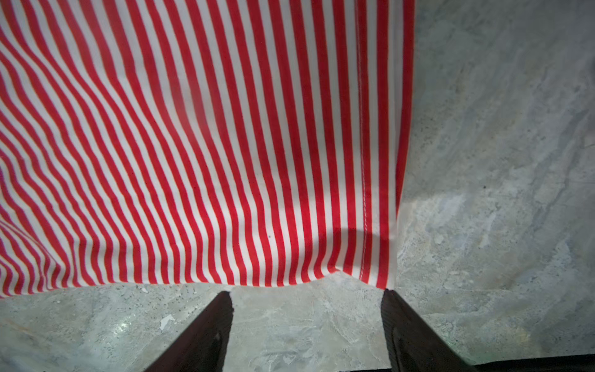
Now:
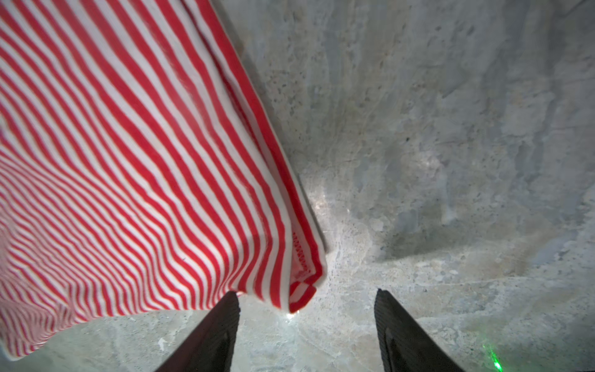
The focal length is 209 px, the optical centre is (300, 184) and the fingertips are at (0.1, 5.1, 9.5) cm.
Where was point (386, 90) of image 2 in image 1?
[487, 153]
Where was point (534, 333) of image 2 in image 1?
[498, 330]
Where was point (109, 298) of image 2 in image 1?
[141, 262]
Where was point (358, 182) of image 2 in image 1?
[441, 206]
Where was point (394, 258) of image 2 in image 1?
[438, 265]
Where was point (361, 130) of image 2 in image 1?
[460, 173]
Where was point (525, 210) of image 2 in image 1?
[526, 247]
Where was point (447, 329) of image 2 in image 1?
[448, 324]
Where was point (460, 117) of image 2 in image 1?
[517, 183]
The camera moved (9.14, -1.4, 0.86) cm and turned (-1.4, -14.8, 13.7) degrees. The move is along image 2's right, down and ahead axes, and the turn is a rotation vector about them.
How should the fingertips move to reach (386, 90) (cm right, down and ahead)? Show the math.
In image 1: (487, 153)
Lens distortion: small
With the camera's turn undone = (487, 153) rotated by (1.4, 14.8, -13.7) degrees = (598, 69)
Disparity in x = 598 − 386 = 212 px
Pixels from centre = 598 − 300 = 298 px
Depth = (focal length × move right − pixels from centre × move ahead) ÷ disparity = (209 × 9.14 − 298 × 0.86) ÷ 212 = (1910.26 − 256.28) ÷ 212 = 1653.98 ÷ 212 = 7.8 cm
Right of the camera ≈ 3.2 cm
Down from the camera ≈ -3.3 cm
Offset = (right, down, depth) − fingertips = (3.2, -3.3, 7.8) − (0.1, 5.1, 9.5) = (3.1, -8.4, -1.7) cm
Between the fingers? no
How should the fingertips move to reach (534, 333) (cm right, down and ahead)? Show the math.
In image 1: (498, 330)
Lens distortion: small
With the camera's turn undone = (498, 330) rotated by (1.4, 14.8, -13.7) degrees = (679, 302)
Disparity in x = 679 − 534 = 145 px
Pixels from centre = 679 − 300 = 379 px
Depth = (focal length × move right − pixels from centre × move ahead) ÷ disparity = (209 × 9.14 − 379 × 0.86) ÷ 145 = (1910.26 − 325.94) ÷ 145 = 1584.32 ÷ 145 = 10.9 cm
Right of the camera ≈ 12.3 cm
Down from the camera ≈ 7.3 cm
Offset = (right, down, depth) − fingertips = (12.3, 7.3, 10.9) − (0.1, 5.1, 9.5) = (12.2, 2.2, 1.4) cm
Between the fingers? no
